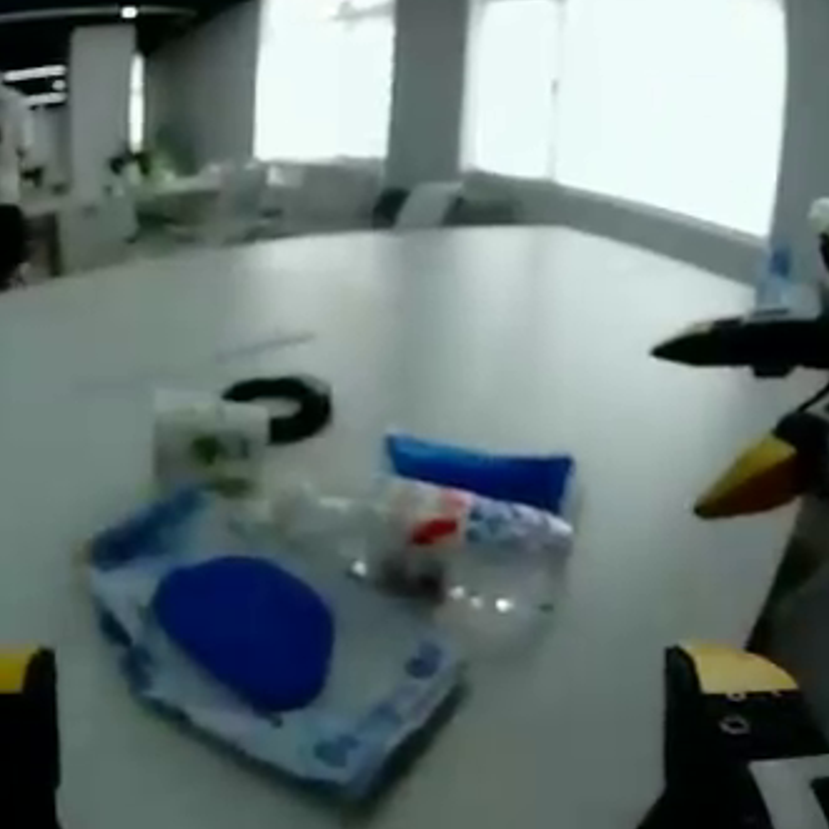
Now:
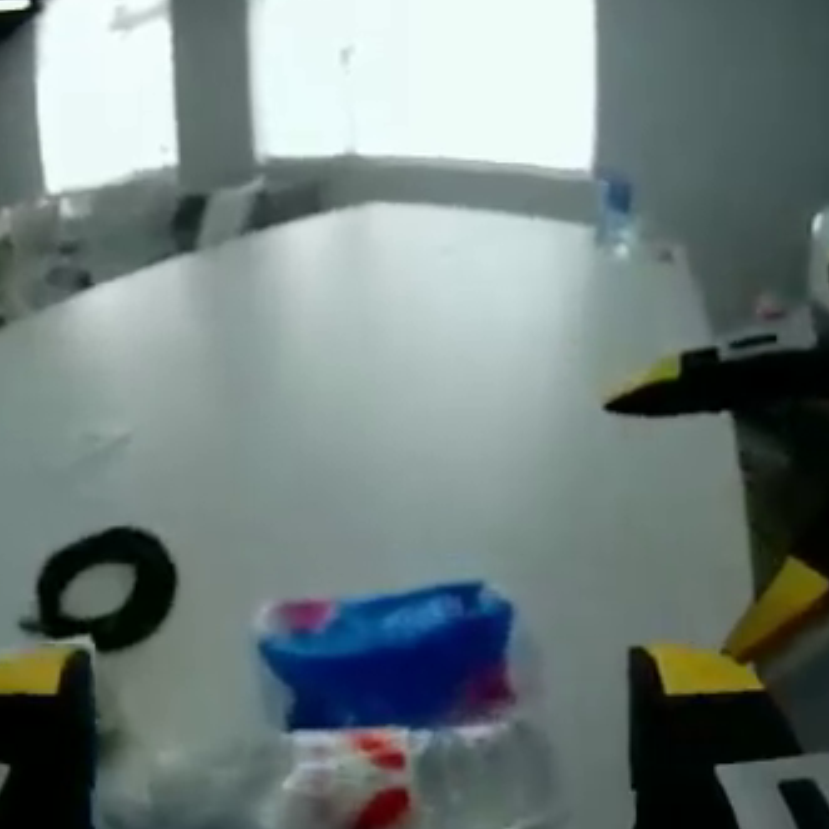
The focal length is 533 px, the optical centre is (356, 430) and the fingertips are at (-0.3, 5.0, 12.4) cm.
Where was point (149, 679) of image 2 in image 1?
[291, 463]
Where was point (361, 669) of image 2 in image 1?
[456, 475]
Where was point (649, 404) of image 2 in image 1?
[690, 355]
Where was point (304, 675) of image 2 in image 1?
[413, 467]
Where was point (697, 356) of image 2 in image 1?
[726, 322]
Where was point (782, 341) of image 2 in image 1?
[793, 313]
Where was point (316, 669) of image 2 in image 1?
[424, 469]
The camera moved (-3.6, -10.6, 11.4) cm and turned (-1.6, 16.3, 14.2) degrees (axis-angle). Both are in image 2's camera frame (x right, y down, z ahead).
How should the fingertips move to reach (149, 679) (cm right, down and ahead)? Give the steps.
Match in image 1: (291, 463)
Lens distortion: too large to triangulate
Depth by eye ≈ 27.2 cm
Right of the camera ≈ -12.2 cm
Down from the camera ≈ 14.7 cm
Offset = (right, down, depth) - fingertips = (-12.2, 14.7, 27.2) - (-0.3, 5.0, 12.4) = (-11.9, 9.7, 14.8) cm
Between the fingers? no
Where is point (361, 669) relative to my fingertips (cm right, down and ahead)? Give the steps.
Match in image 1: (456, 475)
Lens distortion: too large to triangulate
Depth by eye ≈ 25.1 cm
Right of the camera ≈ 0.3 cm
Down from the camera ≈ 12.1 cm
Offset = (right, down, depth) - fingertips = (0.3, 12.1, 25.1) - (-0.3, 5.0, 12.4) = (0.6, 7.1, 12.7) cm
Between the fingers? no
